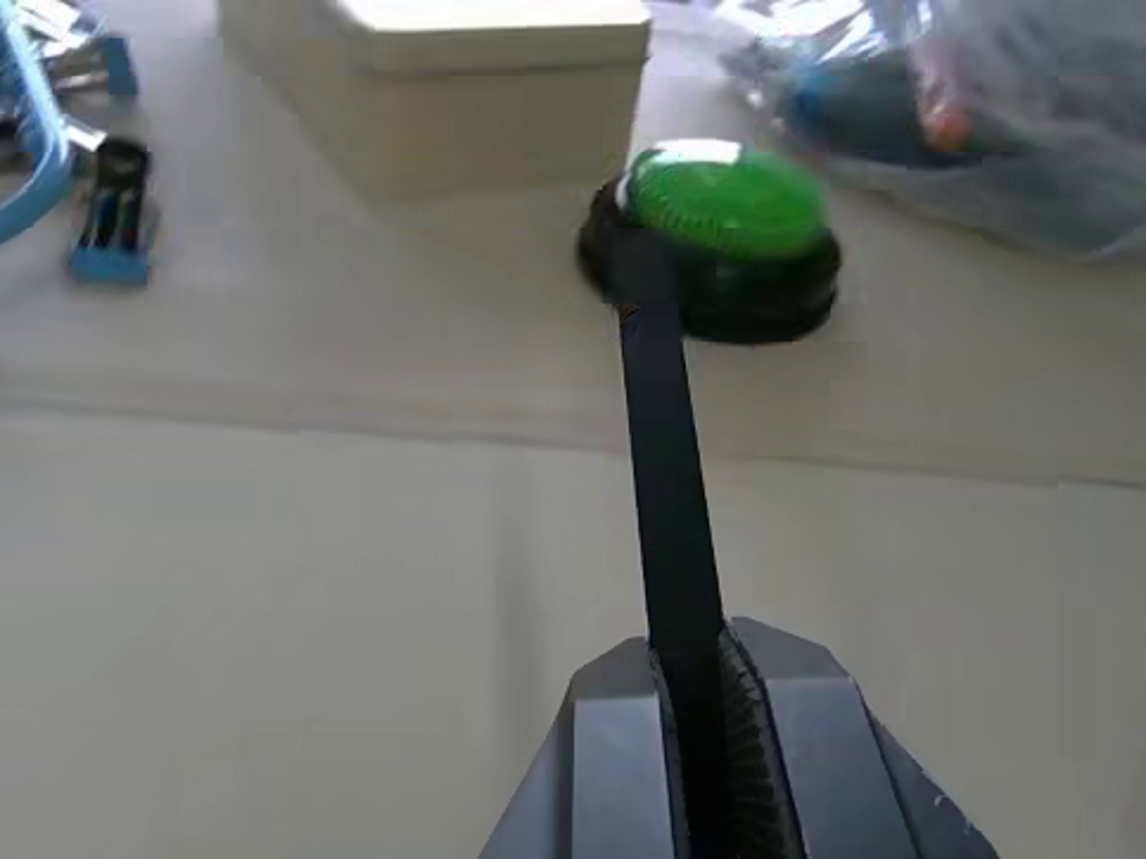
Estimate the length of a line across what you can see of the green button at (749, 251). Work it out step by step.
True span ≈ 7.8 cm
Endpoints: (594, 199), (835, 280)
Span in pixels = √((835 − 594)² + (280 − 199)²) = 254 px
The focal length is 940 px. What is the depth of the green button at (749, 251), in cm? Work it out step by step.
Depth = focal length × true span / span in pixels = 940 × 7.8 / 254 = 28.9 cm
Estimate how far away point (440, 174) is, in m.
0.281
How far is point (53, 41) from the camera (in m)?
0.297
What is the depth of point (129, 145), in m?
0.253
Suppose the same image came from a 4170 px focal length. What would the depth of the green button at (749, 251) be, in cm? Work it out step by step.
Depth = focal length × true span / span in pixels = 4170 × 7.8 / 254 = 128.1 cm
